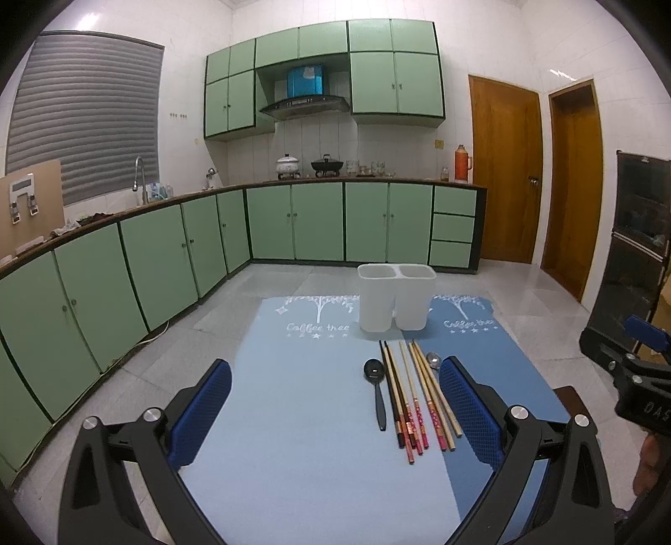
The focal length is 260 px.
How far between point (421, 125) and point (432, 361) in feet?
7.96

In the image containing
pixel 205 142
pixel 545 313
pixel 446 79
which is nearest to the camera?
pixel 545 313

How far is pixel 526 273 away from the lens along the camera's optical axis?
81.23 inches

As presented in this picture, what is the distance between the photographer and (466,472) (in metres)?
0.22

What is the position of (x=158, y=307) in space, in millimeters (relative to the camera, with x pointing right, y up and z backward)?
(-1083, -140, -1314)

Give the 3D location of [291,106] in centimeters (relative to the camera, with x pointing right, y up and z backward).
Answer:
(-38.1, 157.4, -184.9)

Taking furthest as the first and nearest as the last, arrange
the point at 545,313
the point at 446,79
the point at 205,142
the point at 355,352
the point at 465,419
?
the point at 205,142 > the point at 446,79 > the point at 545,313 > the point at 355,352 > the point at 465,419

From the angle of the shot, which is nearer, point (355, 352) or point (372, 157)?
point (355, 352)

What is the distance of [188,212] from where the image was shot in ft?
4.88

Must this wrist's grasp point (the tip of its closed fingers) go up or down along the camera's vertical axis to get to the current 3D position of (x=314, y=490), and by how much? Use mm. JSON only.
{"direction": "down", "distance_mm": 201}

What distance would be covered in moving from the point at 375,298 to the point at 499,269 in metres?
2.30

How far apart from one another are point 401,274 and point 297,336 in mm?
241

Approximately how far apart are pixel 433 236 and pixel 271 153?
1.88 metres

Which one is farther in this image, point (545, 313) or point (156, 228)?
point (545, 313)

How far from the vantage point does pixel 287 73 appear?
1873mm

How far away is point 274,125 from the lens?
90.52 inches

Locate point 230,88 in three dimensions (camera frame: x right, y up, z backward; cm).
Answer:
(-102.9, 194.5, -183.4)

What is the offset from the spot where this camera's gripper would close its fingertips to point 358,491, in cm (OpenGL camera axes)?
(2.8, -20.1, -9.2)

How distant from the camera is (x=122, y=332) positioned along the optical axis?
3.422 feet

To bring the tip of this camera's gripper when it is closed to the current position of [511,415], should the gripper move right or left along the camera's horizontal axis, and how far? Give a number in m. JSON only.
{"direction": "right", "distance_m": 0.057}

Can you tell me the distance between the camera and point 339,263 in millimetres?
2289

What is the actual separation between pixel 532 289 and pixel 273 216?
2430 mm

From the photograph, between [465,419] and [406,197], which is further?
[406,197]

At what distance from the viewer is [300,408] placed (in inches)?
13.64

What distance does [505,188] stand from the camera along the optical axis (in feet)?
6.90

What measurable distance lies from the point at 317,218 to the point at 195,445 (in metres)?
2.19

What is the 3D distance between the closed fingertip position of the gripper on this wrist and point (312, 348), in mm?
359
